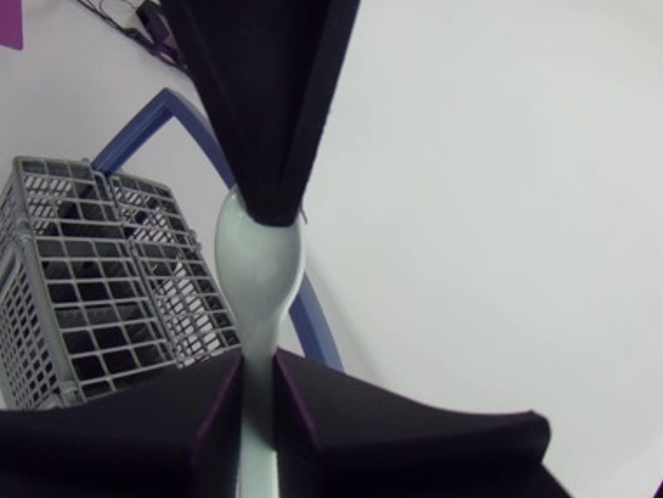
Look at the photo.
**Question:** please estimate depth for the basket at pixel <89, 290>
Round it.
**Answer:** about 19 cm

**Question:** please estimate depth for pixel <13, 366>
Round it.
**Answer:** about 18 cm

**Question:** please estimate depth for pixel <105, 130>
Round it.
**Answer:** about 49 cm

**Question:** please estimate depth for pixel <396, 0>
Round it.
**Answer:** about 78 cm

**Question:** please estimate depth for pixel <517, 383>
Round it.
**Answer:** about 65 cm

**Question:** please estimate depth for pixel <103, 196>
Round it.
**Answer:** about 24 cm

